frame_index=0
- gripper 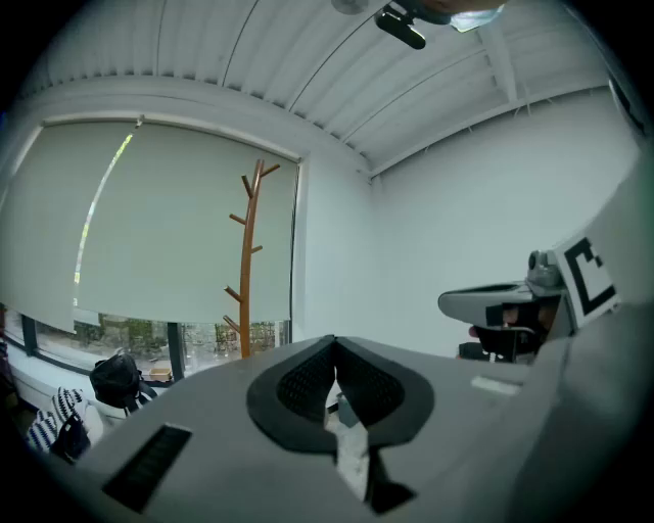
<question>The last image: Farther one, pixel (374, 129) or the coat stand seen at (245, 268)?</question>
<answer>Pixel (374, 129)</answer>
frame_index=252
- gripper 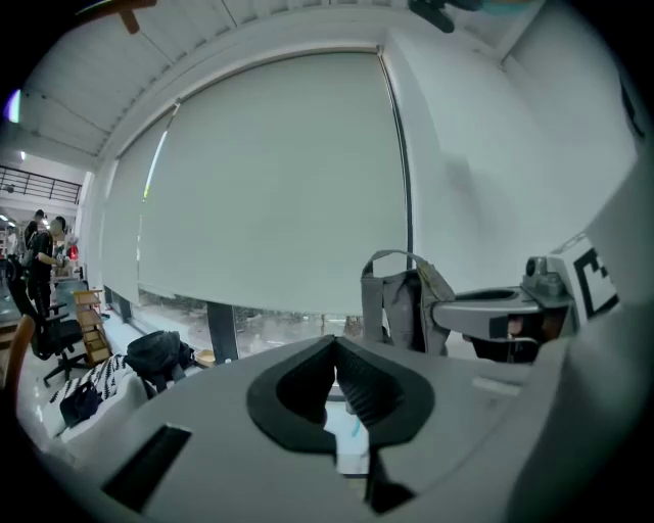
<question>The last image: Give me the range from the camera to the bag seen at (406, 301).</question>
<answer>17 cm</answer>
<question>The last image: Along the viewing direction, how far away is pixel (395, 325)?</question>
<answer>17 cm</answer>
